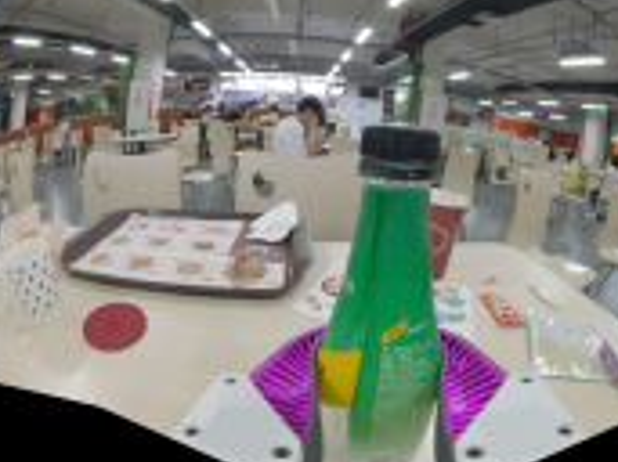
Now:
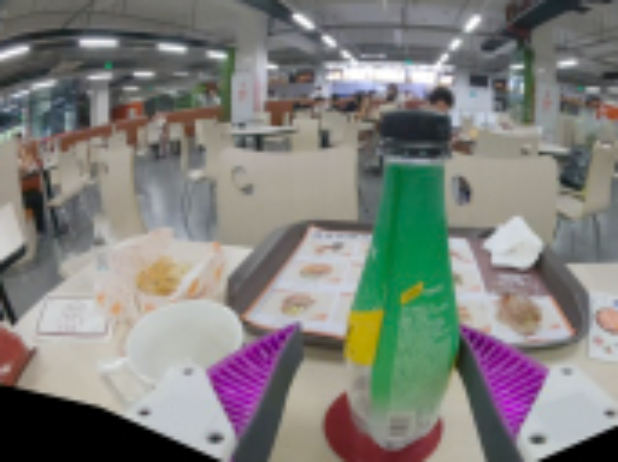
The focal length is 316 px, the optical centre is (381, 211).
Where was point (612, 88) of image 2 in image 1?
[506, 100]
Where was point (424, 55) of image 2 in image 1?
[316, 66]
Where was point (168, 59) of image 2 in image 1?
[78, 62]
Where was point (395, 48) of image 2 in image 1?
[288, 59]
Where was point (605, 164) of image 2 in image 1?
[463, 166]
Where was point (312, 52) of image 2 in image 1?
[209, 60]
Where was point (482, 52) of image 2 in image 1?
[374, 64]
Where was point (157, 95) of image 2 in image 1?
[65, 99]
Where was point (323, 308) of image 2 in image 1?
[113, 261]
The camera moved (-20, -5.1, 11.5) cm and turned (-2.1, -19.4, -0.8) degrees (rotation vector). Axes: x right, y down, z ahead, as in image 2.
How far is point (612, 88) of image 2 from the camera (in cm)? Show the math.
In image 1: (506, 100)
Lens distortion: too large to triangulate
Depth by eye ≈ 579.6 cm
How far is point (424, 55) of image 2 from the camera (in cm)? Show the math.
In image 1: (316, 66)
Lens distortion: too large to triangulate
Depth by eye ≈ 694.5 cm
